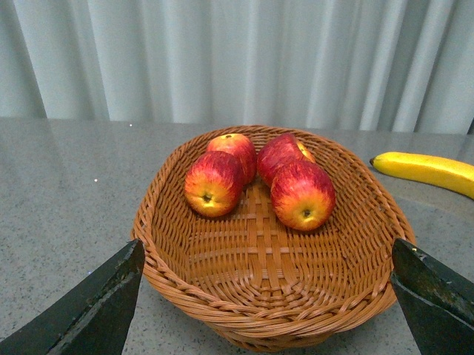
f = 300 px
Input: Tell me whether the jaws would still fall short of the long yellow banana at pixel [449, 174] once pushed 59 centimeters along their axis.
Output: No.
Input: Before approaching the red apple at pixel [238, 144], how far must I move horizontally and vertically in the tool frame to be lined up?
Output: 1 centimeter left / 7 centimeters down.
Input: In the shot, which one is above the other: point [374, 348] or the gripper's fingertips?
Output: In the shot, the gripper's fingertips are above point [374, 348].
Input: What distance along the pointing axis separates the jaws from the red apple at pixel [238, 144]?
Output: Approximately 26 centimeters.
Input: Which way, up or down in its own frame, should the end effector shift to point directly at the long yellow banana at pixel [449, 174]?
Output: Down.
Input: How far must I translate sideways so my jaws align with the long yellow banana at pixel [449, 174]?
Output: 29 centimeters right.
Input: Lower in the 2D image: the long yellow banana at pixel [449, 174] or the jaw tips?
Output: In the 2D image, the jaw tips appear lower than the long yellow banana at pixel [449, 174].
